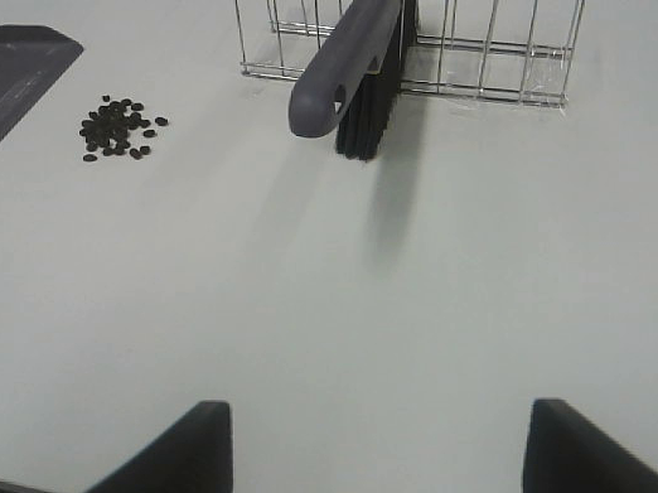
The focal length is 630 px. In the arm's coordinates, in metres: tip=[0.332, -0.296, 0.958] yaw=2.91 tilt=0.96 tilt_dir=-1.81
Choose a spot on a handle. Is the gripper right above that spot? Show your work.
Handle: pixel (353, 51)
Going straight down, the gripper lands: below the image
Error right in the image ≈ -0.007 m
Error up in the image ≈ 0.292 m
Image right, in the arm's axes = (cos(yaw), sin(yaw)) = (cos(2.91), sin(2.91)) = (-0.973, 0.230)
Image up, in the arm's axes = (-sin(yaw), cos(yaw)) = (-0.230, -0.973)
Move = error right × image right + error up × image up = -0.007 × (-0.973, 0.230) + 0.292 × (-0.230, -0.973) = (-0.060, -0.286) m
Target = tip + move = (0.332, -0.296) + (-0.060, -0.286) = (0.272, -0.582) m
Length of the move = √((-0.060)² + (-0.286)²) = 0.292 m
Lined up (within 0.02 m)? 0.292 ≥ 0.02, so no
